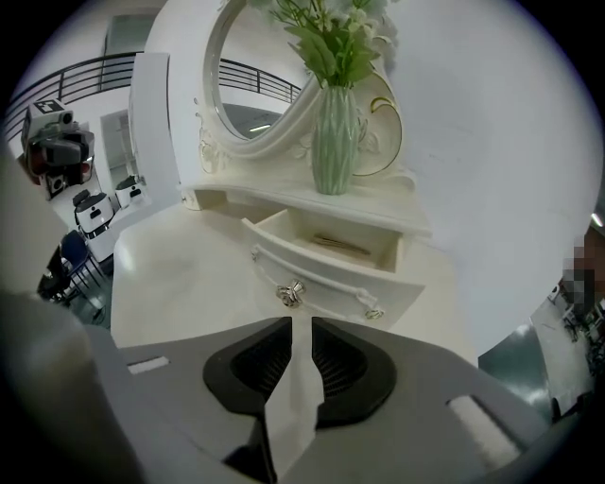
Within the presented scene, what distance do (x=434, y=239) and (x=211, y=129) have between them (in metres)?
0.676

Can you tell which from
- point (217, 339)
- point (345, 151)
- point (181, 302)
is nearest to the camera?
point (217, 339)

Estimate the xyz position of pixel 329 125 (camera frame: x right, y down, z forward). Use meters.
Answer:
(0.029, -0.127, 0.124)

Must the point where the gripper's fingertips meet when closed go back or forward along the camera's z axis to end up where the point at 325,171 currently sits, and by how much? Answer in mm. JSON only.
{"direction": "forward", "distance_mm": 49}

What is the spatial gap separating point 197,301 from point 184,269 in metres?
0.084

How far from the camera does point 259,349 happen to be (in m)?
0.066

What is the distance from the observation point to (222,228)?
31.5cm

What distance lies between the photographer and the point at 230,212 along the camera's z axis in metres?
0.383

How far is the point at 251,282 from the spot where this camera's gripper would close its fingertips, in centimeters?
10.4

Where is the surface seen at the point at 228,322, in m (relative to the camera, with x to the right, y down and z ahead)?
(-0.084, 0.090, 0.142)

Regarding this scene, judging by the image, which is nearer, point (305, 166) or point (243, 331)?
point (243, 331)

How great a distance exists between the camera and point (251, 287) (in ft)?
0.595

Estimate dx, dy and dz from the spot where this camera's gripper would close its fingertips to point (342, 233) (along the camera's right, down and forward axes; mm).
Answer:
(63, -69, 82)

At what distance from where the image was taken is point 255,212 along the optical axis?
361 millimetres

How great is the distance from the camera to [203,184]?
0.320 m

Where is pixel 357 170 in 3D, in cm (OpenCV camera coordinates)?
(9.5, -12.6, 21.6)

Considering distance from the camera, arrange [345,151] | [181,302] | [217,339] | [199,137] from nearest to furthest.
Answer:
[217,339], [345,151], [181,302], [199,137]

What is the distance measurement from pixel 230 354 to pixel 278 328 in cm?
3.5

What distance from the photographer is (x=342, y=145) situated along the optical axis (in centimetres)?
13.0

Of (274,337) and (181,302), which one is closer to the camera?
(274,337)

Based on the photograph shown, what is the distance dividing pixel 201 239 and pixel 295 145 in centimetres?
28.5

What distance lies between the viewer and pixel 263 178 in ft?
1.083

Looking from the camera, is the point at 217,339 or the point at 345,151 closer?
the point at 217,339

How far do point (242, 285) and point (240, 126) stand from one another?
435 mm

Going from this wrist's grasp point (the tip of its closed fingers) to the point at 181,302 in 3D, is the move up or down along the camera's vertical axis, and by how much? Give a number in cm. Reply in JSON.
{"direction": "down", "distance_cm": 3.0}

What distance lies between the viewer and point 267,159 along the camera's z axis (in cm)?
30.2
